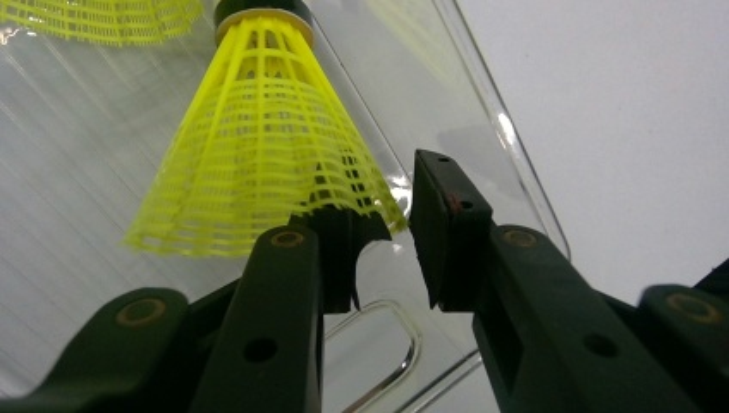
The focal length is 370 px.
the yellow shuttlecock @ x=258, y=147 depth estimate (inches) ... 3.5
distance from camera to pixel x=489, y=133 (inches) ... 6.0
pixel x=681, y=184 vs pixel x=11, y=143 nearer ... pixel x=11, y=143
